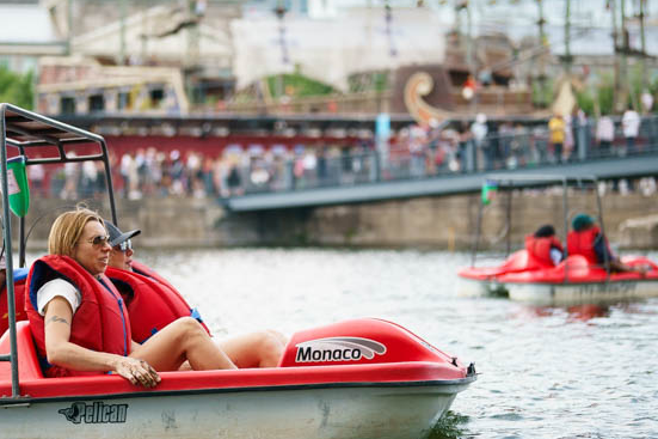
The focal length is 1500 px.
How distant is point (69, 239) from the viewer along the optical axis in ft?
31.5

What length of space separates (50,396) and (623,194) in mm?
42021

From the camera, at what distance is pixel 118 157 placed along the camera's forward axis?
223ft

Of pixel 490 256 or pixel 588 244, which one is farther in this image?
pixel 490 256

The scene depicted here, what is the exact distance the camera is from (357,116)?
7510 cm

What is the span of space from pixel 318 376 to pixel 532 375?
614cm

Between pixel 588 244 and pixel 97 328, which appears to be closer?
pixel 97 328

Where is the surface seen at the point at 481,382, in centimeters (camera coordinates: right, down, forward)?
(150, 160, 1485)

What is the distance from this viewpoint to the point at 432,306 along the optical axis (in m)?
24.8

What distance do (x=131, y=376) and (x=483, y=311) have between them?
47.6 ft

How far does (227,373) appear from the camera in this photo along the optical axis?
9.72m

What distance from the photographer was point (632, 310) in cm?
2327

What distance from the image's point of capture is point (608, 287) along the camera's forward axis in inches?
981

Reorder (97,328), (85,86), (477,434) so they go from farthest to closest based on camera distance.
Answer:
1. (85,86)
2. (477,434)
3. (97,328)

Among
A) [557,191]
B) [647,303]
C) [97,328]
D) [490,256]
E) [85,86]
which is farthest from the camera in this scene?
[85,86]

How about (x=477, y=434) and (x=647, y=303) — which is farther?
(x=647, y=303)

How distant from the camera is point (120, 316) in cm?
993

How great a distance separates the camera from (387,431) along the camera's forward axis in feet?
33.0

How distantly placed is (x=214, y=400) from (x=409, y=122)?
219 ft

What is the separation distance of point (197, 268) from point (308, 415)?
91.0 feet

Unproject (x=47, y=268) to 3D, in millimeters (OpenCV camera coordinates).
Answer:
(-1808, 314, 9588)

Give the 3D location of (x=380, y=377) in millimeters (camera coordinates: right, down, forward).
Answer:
(332, 1022, 9771)

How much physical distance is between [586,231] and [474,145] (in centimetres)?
1913
